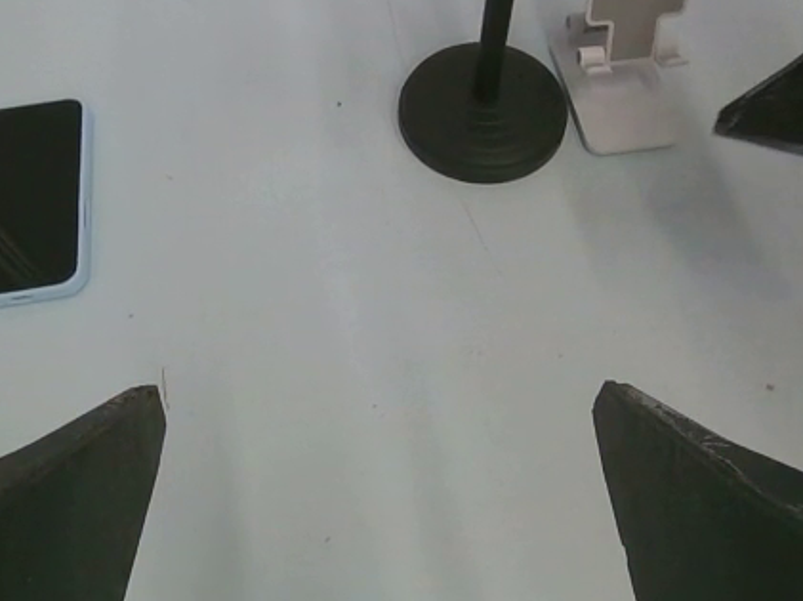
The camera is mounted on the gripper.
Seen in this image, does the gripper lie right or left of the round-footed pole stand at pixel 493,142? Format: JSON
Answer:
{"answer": "left"}
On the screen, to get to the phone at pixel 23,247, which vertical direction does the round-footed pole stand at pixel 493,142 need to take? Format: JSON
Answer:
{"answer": "down"}
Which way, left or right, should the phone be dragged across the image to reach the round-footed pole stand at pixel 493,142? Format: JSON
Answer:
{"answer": "right"}
